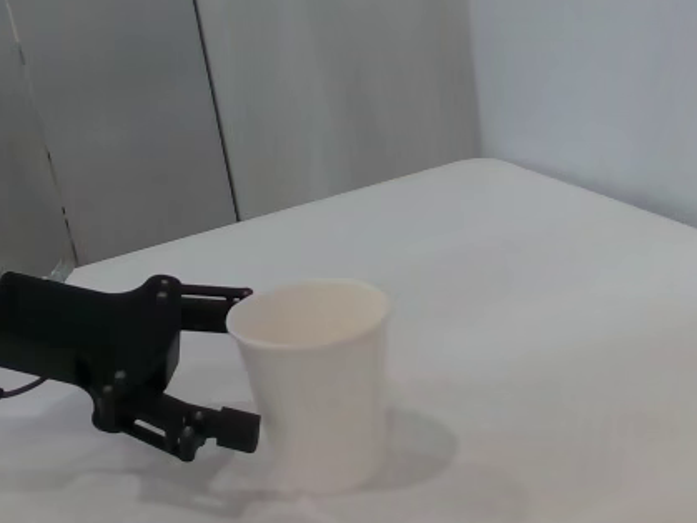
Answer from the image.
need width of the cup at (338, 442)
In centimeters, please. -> 6.0 centimeters
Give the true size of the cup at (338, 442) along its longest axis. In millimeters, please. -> 98 millimeters
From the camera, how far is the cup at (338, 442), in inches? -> 17.8 inches
